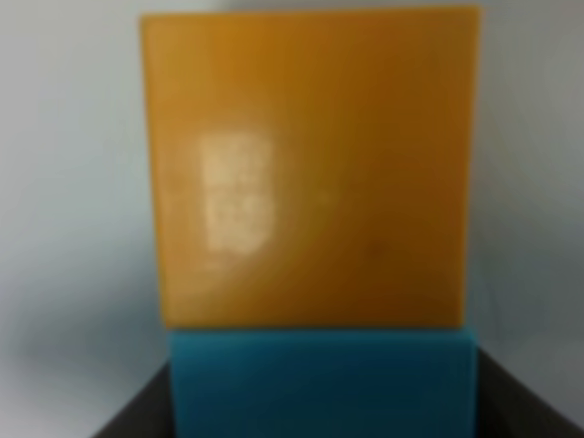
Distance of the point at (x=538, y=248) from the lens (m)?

around 0.115 meters

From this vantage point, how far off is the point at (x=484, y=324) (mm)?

around 119 millimeters

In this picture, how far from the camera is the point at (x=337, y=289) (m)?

around 0.088 meters

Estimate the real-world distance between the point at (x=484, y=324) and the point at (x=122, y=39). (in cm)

around 8.9 centimeters

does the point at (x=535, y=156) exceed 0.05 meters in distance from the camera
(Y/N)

Y

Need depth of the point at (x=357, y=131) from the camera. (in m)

around 0.083 meters

